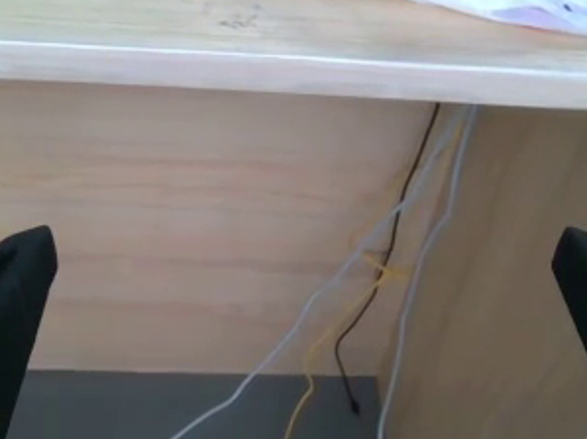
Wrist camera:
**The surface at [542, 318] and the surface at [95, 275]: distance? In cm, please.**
69.1 centimeters

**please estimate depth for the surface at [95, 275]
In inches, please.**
40.7 inches

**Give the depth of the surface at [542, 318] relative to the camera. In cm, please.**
65.0 centimeters

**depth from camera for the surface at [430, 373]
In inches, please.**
37.1 inches

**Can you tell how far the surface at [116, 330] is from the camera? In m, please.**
1.127 meters

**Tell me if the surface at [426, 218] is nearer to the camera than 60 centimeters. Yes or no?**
No

